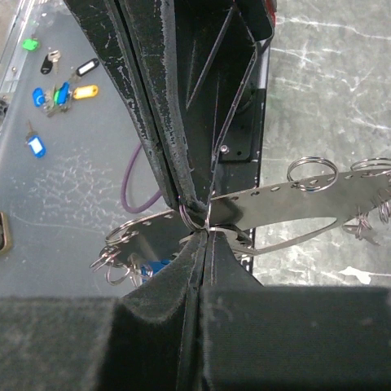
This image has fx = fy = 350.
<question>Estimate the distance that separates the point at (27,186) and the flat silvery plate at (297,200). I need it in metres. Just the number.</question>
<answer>0.562</answer>
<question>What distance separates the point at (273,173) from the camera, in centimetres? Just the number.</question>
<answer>46.2</answer>
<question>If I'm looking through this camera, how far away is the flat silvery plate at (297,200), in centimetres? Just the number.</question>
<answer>16.3</answer>
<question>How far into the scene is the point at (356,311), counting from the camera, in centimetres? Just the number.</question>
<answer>3.1</answer>
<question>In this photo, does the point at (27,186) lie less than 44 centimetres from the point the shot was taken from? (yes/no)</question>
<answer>No</answer>
